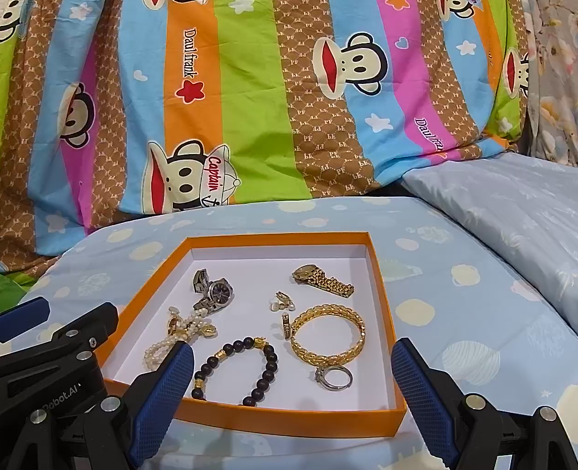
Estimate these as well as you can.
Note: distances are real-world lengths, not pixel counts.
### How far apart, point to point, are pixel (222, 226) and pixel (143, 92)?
approx. 16.2in

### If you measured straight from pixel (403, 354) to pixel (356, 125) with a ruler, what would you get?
approx. 23.3in

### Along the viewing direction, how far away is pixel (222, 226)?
approx. 16.4in

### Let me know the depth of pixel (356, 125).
approx. 23.5in

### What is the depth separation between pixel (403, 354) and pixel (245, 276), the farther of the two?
approx. 7.7in

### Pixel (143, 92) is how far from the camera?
approx. 21.1in

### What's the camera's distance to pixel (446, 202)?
approx. 15.4in

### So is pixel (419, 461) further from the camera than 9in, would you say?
no

